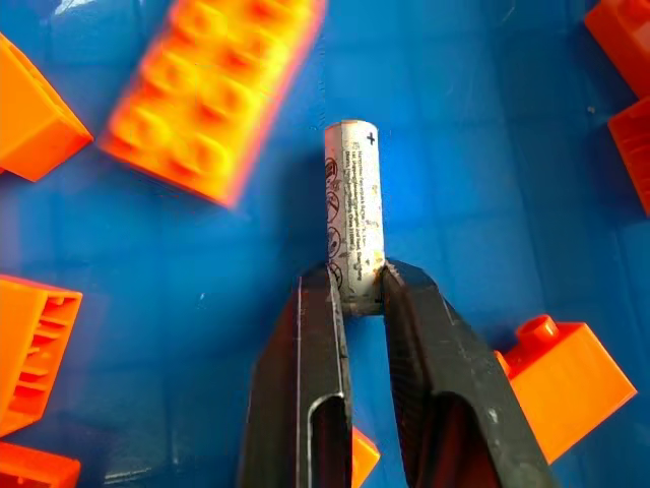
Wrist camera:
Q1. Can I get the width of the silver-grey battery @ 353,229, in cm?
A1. About 1.3 centimeters.

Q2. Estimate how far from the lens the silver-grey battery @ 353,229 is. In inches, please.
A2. About 3.7 inches.

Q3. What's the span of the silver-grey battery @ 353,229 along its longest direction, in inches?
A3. About 1.8 inches.

